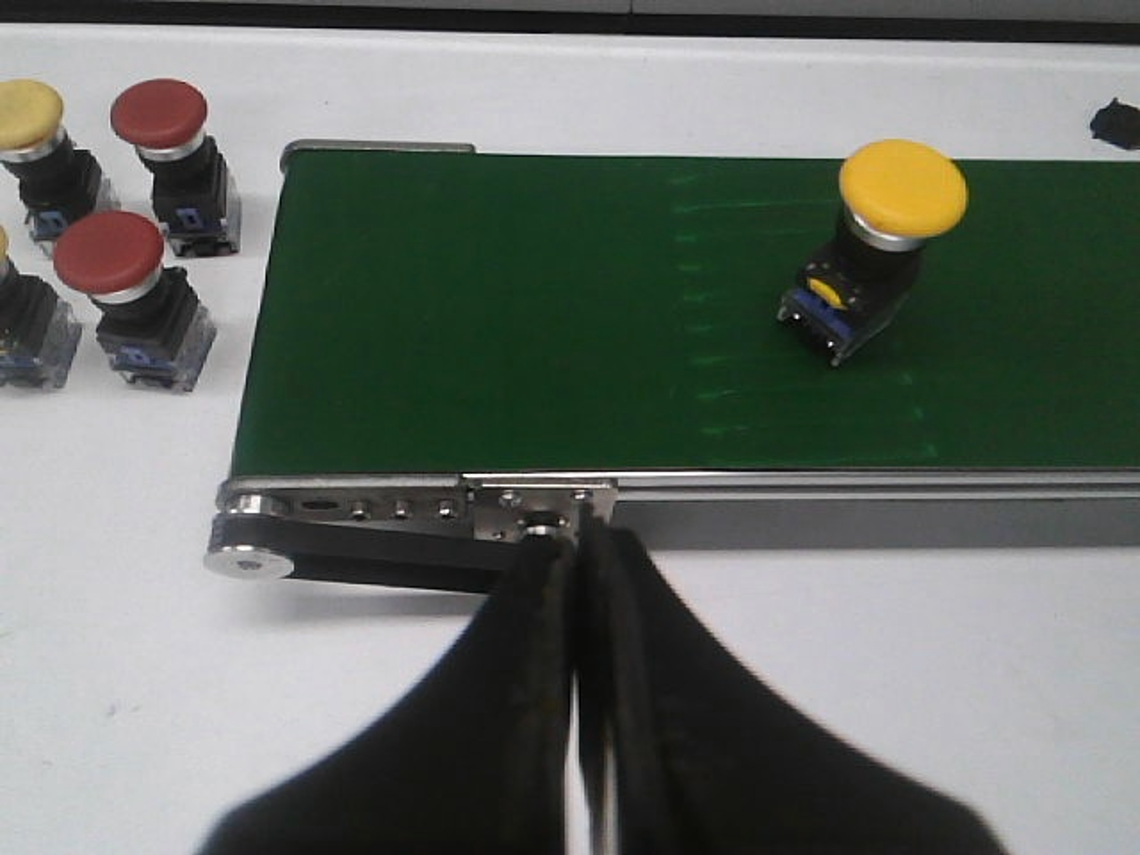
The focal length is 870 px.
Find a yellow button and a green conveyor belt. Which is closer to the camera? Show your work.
Yellow button: pixel (903, 187), depth ≈ 27.0 cm
Green conveyor belt: pixel (476, 312), depth ≈ 32.7 cm
Comparison: 27.0 < 32.7
Closer: yellow button
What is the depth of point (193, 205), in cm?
39.3
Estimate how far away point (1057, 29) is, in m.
0.540
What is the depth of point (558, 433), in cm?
30.2
